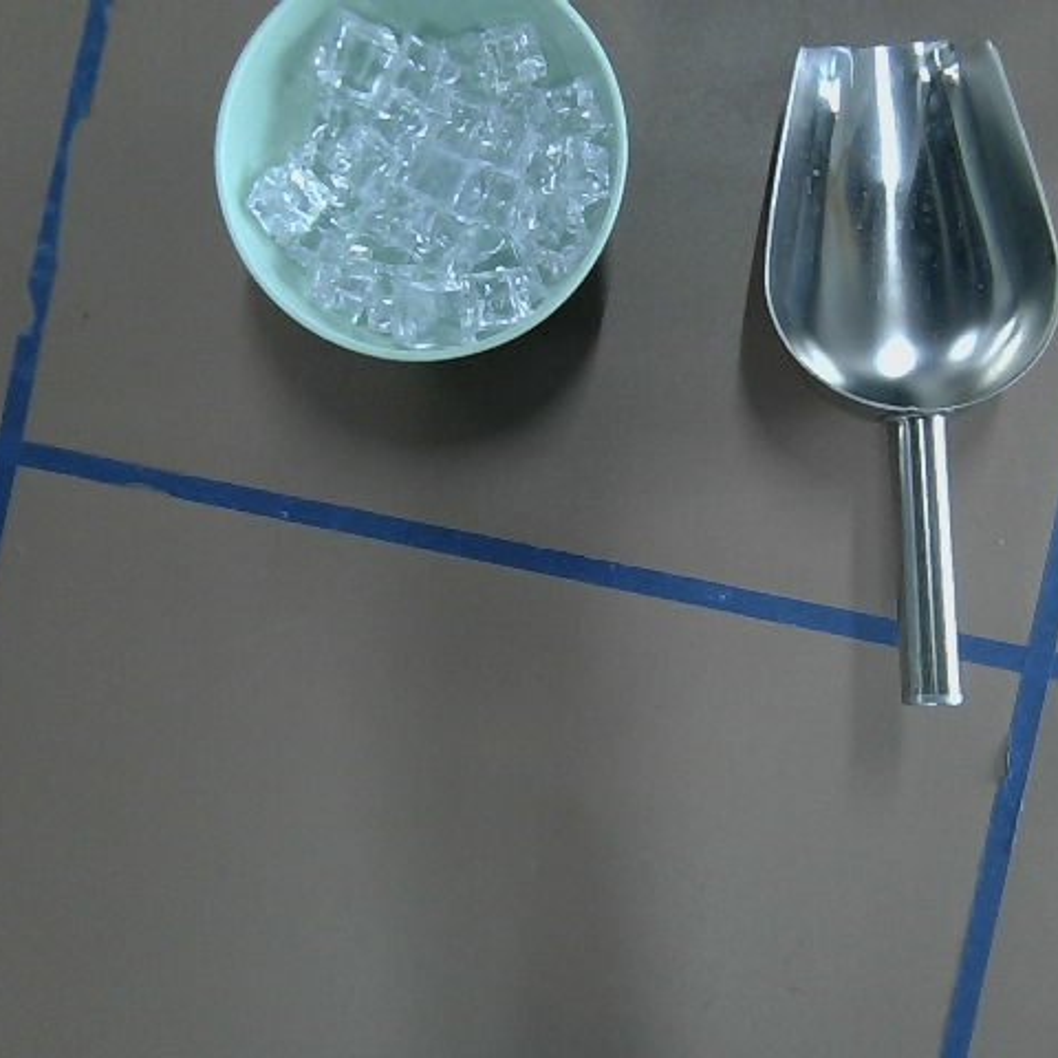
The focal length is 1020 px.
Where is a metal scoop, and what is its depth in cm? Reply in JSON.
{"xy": [915, 281], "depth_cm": 35.6}
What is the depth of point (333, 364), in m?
0.391
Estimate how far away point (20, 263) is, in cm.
39.6
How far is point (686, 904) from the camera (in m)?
0.384
